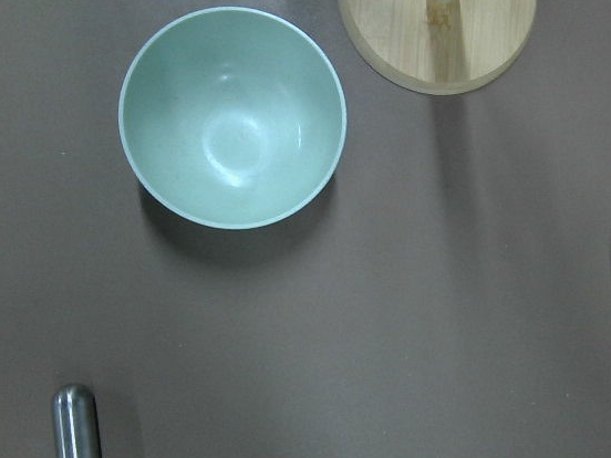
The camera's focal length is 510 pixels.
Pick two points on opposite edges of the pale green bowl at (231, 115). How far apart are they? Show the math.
True span ≈ 13.3 cm
Edges: (118, 117), (345, 117)
Span in the image = 345 - 118 = 227 px
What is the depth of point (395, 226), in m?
0.369
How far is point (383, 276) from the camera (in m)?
0.367
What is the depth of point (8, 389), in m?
0.338
